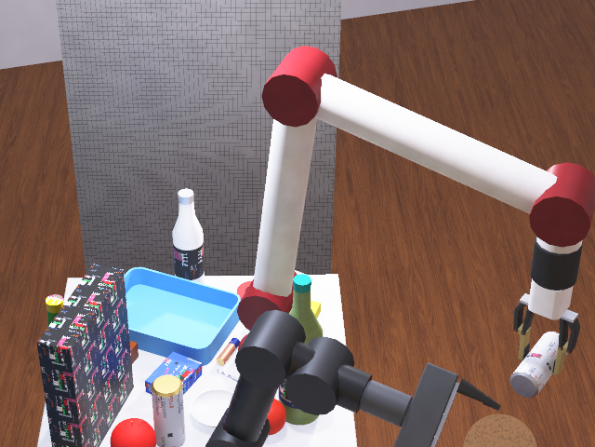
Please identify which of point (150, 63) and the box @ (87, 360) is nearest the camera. The box @ (87, 360)
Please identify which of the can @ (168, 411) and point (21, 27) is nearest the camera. The can @ (168, 411)
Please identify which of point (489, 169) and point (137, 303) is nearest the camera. Point (489, 169)
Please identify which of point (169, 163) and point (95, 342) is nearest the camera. Point (95, 342)
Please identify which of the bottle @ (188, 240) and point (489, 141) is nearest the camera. The bottle @ (188, 240)
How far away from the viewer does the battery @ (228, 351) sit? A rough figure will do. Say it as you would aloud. Two hundred twenty-nine centimetres
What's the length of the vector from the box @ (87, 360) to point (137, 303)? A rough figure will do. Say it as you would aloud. Forty-four centimetres
